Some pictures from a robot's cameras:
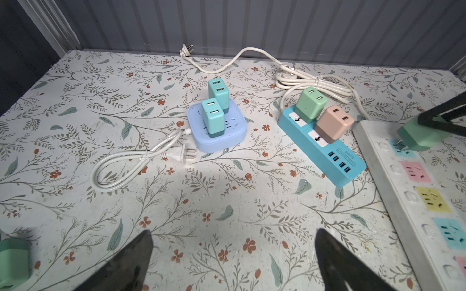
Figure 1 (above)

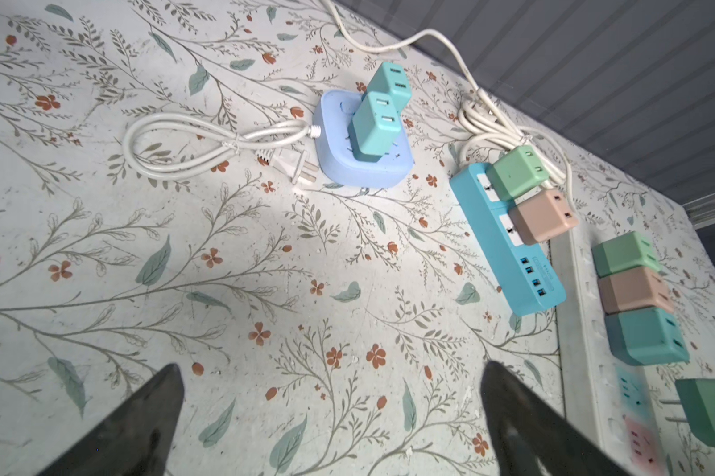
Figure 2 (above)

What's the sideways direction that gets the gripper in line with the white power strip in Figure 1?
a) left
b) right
b) right
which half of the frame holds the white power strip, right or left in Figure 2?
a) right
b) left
a) right
